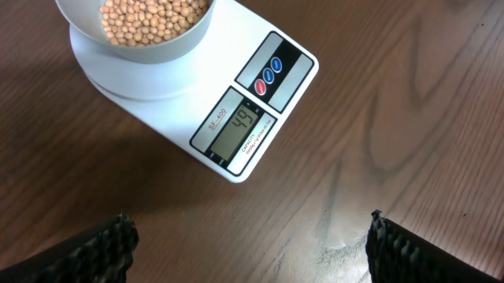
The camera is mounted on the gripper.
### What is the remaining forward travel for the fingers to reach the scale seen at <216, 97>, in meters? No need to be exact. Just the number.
0.16

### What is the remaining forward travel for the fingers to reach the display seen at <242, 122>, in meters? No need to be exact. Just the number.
0.15

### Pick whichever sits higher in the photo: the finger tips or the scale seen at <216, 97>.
the scale seen at <216, 97>

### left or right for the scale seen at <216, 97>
left

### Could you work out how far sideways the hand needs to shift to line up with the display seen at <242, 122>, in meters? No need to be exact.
0.01 to the left

